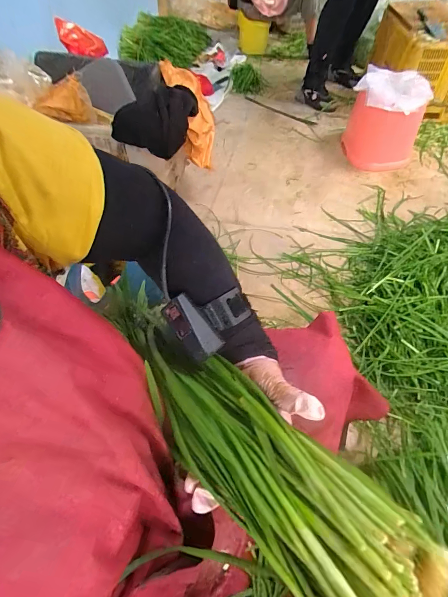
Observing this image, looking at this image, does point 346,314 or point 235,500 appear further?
point 346,314

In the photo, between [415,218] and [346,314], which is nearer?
[346,314]

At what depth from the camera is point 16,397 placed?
190 mm

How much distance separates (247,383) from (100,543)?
166 mm

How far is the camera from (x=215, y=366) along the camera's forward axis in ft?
1.144

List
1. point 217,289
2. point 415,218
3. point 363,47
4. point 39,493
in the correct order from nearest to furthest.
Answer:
point 39,493 → point 217,289 → point 415,218 → point 363,47

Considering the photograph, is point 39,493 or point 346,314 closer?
point 39,493

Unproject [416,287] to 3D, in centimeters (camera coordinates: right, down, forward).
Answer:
(54.4, -3.0, 92.1)

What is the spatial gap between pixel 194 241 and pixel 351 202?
116.6cm

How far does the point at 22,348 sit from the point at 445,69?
2.009 meters

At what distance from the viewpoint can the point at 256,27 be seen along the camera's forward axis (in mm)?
2154

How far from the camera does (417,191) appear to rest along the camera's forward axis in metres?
1.369

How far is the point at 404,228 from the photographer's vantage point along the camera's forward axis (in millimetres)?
1245

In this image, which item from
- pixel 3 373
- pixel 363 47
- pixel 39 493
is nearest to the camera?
pixel 3 373

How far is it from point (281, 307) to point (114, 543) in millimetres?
873

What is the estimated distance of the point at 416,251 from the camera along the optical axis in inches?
41.48

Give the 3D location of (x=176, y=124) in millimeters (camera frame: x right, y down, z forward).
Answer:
(-162, -588, 1102)

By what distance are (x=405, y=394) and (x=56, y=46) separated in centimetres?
172.2

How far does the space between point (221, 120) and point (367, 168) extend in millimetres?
806

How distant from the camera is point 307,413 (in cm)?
26.0

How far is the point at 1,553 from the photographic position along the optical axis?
0.188m

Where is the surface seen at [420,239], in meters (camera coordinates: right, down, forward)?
(0.643, -0.195, 1.069)

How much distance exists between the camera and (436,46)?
4.701 ft
